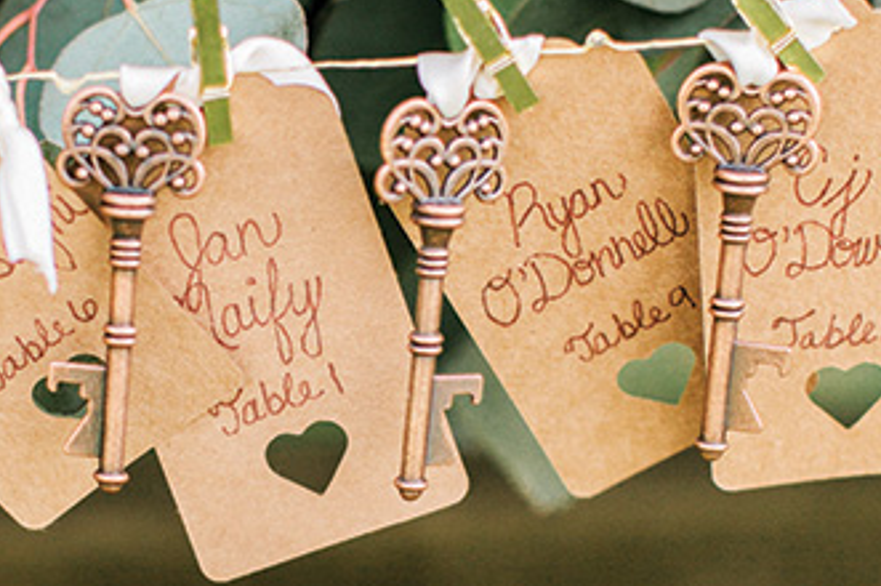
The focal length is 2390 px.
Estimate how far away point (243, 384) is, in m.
0.45
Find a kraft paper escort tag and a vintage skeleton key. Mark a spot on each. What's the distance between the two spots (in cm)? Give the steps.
Kraft paper escort tag: pixel (288, 342), depth ~ 44.8 cm
Vintage skeleton key: pixel (435, 209), depth ~ 43.1 cm
Difference in the image plane ~ 3.5 cm
Depth difference = 44.8 - 43.1 = 1.7 cm
Total distance = sqrt(difference in the image plane**2 + depth difference**2) = sqrt(3.5**2 + 1.7**2) = 3.9 cm
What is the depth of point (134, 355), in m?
0.44
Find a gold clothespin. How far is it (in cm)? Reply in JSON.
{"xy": [211, 49], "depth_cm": 41.9}
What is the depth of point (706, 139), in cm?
42.8
